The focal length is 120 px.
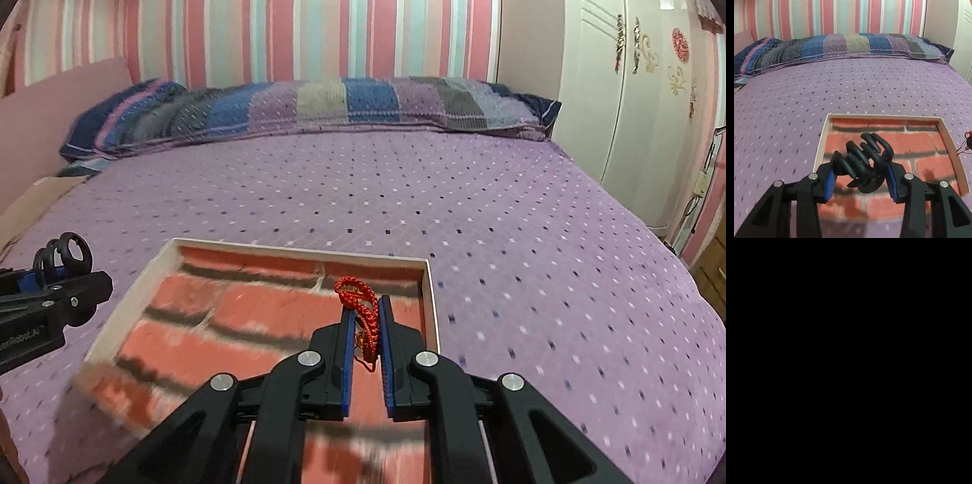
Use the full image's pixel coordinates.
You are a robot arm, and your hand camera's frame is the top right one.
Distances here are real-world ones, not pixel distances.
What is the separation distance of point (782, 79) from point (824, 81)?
29.6 centimetres

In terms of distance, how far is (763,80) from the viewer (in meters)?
0.637

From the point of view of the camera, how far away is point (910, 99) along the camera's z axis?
0.413 meters

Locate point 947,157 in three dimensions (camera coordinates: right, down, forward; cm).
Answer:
(24.8, 10.1, 23.9)

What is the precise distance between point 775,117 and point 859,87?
1.105ft

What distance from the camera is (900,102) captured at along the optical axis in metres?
0.400

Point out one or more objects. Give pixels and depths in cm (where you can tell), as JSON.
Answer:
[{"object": "tray", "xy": [919, 143], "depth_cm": 27.9}, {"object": "striped pillow", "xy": [840, 44], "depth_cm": 74.3}, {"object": "pink-striped wall", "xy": [840, 11]}]

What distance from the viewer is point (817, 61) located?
75.3 cm

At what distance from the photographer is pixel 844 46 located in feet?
2.450

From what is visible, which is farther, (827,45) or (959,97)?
(827,45)

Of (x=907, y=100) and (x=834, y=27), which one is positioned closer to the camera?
(x=907, y=100)

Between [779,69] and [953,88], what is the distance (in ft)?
3.815

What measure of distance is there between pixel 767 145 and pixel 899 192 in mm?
354

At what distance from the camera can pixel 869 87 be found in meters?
0.469

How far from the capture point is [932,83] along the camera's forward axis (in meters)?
0.525

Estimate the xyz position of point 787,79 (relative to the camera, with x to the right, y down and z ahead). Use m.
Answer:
(-0.367, -0.216, 0.582)

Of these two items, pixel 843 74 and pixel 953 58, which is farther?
pixel 953 58

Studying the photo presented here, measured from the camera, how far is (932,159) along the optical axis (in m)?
0.243
